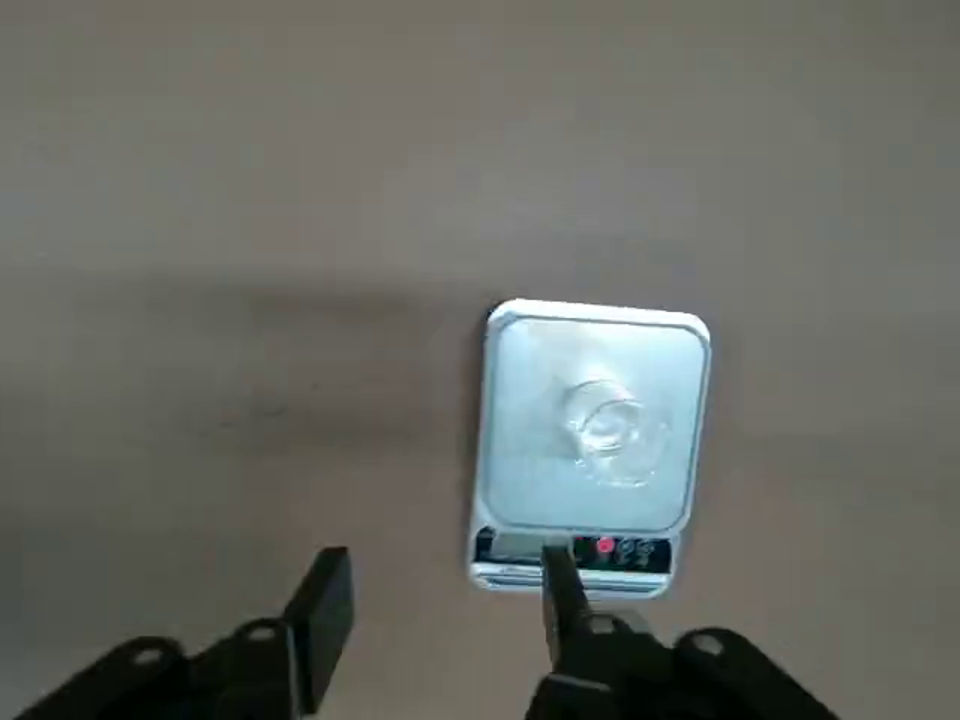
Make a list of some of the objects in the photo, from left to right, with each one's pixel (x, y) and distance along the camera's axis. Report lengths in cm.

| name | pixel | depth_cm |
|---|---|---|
| silver digital scale | [591, 422] | 37.1 |
| clear glass cup | [623, 440] | 37.4 |

